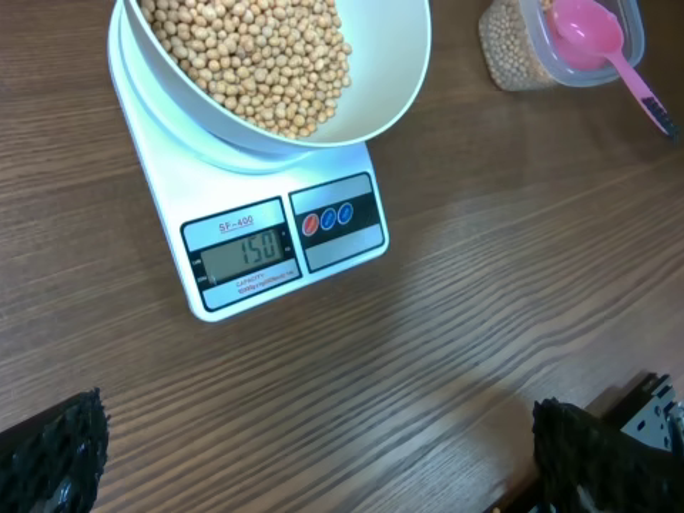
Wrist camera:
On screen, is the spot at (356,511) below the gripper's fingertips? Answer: Yes.
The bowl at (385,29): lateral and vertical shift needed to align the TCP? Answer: Right 0.033 meters / up 0.074 meters.
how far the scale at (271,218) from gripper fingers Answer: 0.211 meters.
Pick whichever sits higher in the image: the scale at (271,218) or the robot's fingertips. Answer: The scale at (271,218).
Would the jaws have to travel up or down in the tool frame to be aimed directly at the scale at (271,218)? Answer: Down.
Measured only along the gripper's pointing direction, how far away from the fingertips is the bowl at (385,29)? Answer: 0.248 meters.
